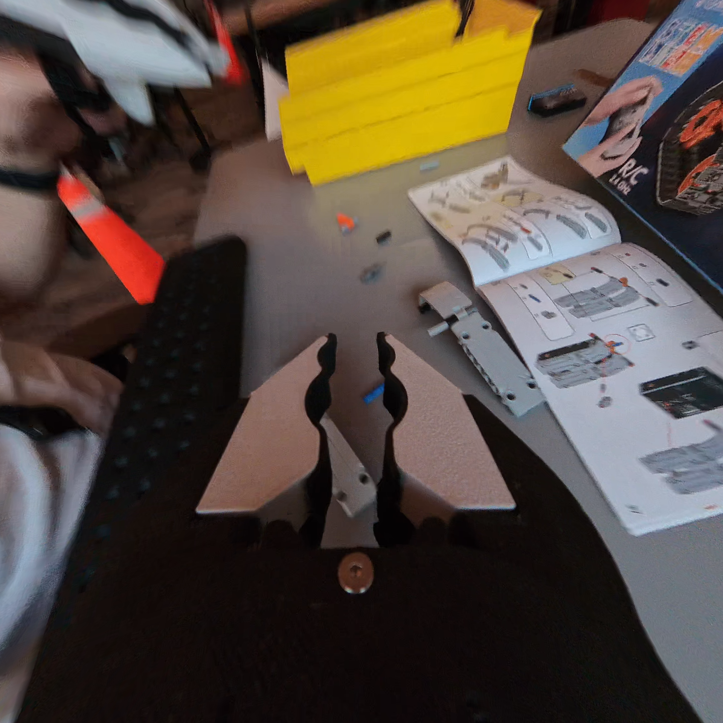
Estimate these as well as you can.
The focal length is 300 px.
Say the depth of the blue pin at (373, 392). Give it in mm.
The distance between the lens and the blue pin at (373, 392) is 217 mm.
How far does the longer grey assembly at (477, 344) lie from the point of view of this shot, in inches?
The camera sees the longer grey assembly at (477, 344) at a depth of 8.0 in.
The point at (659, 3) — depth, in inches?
Measured from the camera, the point at (659, 3) is 86.8 in away.
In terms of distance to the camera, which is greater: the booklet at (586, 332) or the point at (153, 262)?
When the booklet at (586, 332) and the point at (153, 262) are compared by camera distance, the farther is the point at (153, 262).
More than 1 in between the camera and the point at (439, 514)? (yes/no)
yes
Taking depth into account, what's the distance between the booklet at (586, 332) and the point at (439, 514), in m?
The vector from the booklet at (586, 332) to the point at (439, 514) has a length of 0.204 m.
